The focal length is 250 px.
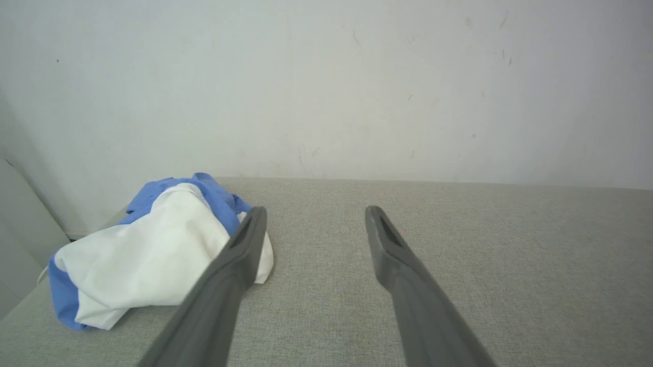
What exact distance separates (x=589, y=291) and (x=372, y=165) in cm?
42.9

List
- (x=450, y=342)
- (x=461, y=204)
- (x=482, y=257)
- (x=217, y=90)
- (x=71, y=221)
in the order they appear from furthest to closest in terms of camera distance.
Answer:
(x=71, y=221) → (x=217, y=90) → (x=461, y=204) → (x=482, y=257) → (x=450, y=342)

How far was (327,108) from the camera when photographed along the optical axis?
549 millimetres

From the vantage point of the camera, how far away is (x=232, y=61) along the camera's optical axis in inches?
20.13

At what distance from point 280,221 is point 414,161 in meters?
0.387

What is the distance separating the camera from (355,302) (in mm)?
235

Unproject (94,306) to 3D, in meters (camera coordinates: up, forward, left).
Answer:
(-0.112, 0.210, 0.199)

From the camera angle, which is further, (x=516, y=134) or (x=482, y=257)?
(x=516, y=134)

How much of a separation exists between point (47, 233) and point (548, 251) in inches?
47.27

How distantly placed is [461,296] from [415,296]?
0.219 m

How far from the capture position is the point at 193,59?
0.513 metres

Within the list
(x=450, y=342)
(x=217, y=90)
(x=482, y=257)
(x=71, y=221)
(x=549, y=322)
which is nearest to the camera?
(x=450, y=342)

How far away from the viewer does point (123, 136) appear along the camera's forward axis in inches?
24.42

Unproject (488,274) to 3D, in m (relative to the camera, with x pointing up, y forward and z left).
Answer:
(-0.100, 0.255, -0.171)

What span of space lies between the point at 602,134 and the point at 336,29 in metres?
0.633

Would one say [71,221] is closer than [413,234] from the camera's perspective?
No

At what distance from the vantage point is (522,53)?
1.521ft

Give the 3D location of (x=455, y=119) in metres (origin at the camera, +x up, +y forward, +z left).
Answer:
(0.125, 0.540, -0.284)

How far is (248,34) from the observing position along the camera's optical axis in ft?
1.585

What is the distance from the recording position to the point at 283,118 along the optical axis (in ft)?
1.857

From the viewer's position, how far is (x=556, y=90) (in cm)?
49.2

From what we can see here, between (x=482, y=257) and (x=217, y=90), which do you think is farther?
(x=217, y=90)

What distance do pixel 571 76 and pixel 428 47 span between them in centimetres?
29.8
